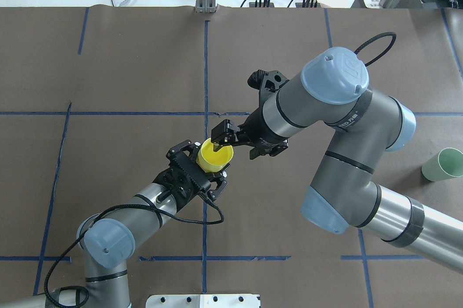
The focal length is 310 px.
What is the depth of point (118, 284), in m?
0.555
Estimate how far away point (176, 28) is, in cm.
100.9
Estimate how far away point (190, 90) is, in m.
0.927
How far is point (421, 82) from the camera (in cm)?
93.9
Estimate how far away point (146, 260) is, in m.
0.754
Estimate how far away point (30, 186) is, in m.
0.818
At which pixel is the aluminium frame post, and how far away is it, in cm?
(205, 2), 99.2 cm
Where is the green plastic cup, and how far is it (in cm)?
(449, 162), 81.1 cm
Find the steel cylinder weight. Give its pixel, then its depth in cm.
(388, 0), 107.6 cm
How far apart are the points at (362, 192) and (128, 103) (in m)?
0.684
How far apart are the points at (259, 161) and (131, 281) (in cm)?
44.6
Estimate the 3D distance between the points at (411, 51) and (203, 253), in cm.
90.2
